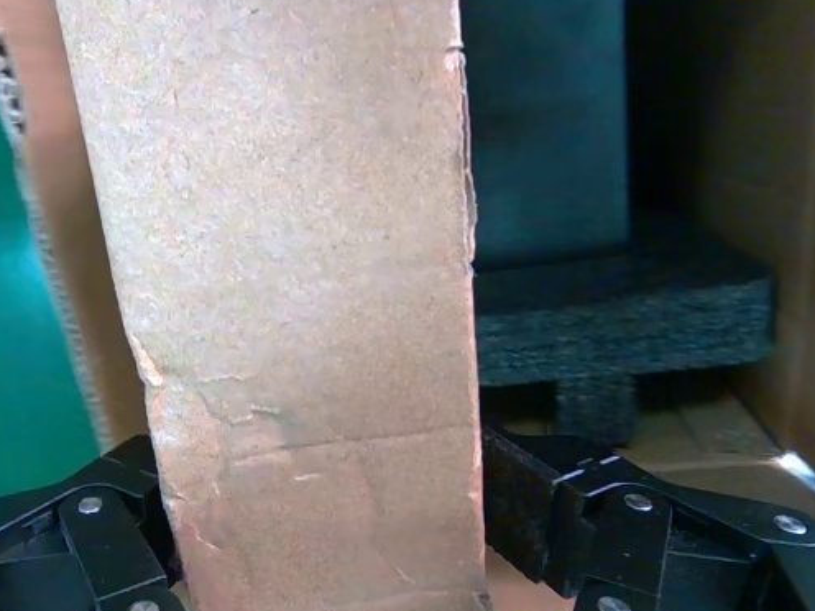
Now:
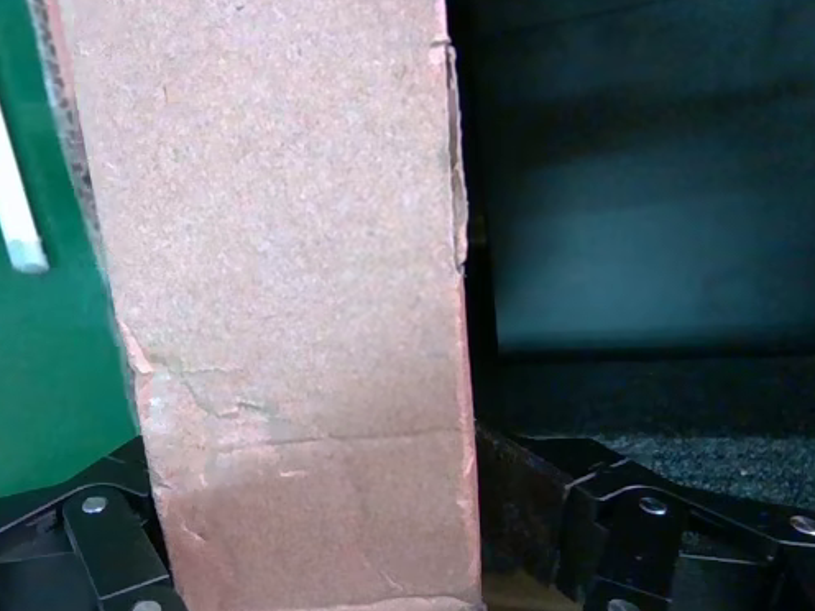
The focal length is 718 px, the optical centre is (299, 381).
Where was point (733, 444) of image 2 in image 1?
[553, 315]
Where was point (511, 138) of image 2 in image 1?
hidden
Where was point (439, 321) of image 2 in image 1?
moved
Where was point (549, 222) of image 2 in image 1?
hidden
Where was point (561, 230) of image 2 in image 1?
hidden
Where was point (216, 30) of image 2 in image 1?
moved
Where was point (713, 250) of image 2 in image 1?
[531, 173]
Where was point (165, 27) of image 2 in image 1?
moved
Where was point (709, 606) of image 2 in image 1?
on the gripper
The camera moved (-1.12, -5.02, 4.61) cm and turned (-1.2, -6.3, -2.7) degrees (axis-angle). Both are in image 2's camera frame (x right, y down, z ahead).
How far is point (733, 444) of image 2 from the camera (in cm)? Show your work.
In image 1: (553, 315)
Lens distortion: small
Corrected for the turn = (553, 315) rotated by (1.2, 6.3, 2.7) degrees = (650, 311)
Disparity in y = 311 - 444 = -133 px
Pixels from centre = 311 - 381 = -70 px
Depth = (focal length × move down - pixels from centre × move ahead) / disparity = (718 × (-5.02) - (-70) × 4.61) / (-133) = (-3604.36 - (-322.7)) / (-133) = -3281.66 / (-133) = 24.7 cm
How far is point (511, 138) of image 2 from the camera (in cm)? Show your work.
In image 1: hidden, so can't triangulate
Estimated depth ≈ 29.2 cm
